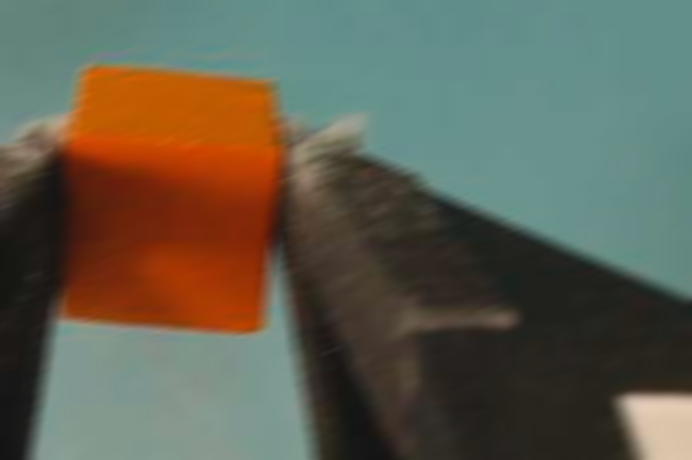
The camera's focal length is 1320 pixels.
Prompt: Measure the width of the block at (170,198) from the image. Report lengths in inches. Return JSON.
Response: {"result_in": 0.9}

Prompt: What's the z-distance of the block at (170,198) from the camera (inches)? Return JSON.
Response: {"result_in": 5.5}

